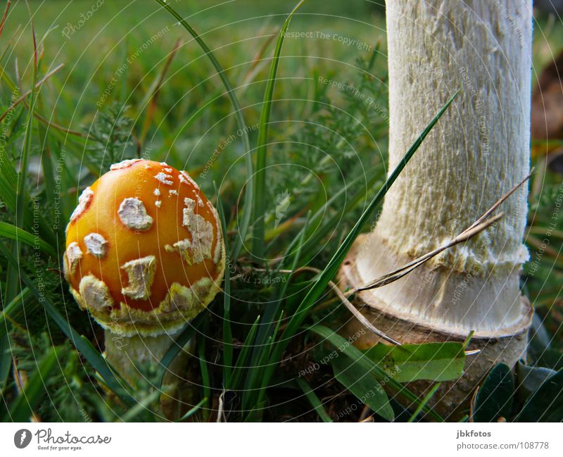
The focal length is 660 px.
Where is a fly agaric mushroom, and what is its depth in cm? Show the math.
Pixel: (143, 258)
Opposite edges: (133, 379), (150, 161)
Size in the image = √((150 - 133)² + (379 - 161)²) = 219 px
Physical size ≈ 4.3 cm
Distance from the camera = focal length × physical size / size in the image = 660 × 4.3 / 219 = 13.0 cm
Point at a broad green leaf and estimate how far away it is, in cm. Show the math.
Pixel: (420, 360)
Opposite edges: (366, 355), (464, 362)
Size in the image = √((464 - 366)² + (362 - 355)²) = 98 px
Physical size ≈ 2.0 cm
Distance from the camera = focal length × physical size / size in the image = 660 × 2.0 / 98 = 13.5 cm
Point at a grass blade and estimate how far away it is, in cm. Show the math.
Pixel: (343, 251)
Opposite edges: (264, 379), (457, 92)
Size in the image = √((457 - 264)² + (379 - 92)²) = 346 px
Physical size ≈ 7.0 cm
Distance from the camera = focal length × physical size / size in the image = 660 × 7.0 / 346 = 13.4 cm
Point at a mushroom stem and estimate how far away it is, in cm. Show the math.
Pixel: (153, 355)
Opposite edges: (106, 329), (194, 398)
Size in the image = √((194 - 106)² + (398 - 329)²) = 112 px
Physical size ≈ 2.4 cm
Distance from the camera = focal length × physical size / size in the image = 660 × 2.4 / 112 = 14.1 cm
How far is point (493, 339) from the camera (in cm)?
13.8
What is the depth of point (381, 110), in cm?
19.1
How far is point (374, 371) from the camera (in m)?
0.13
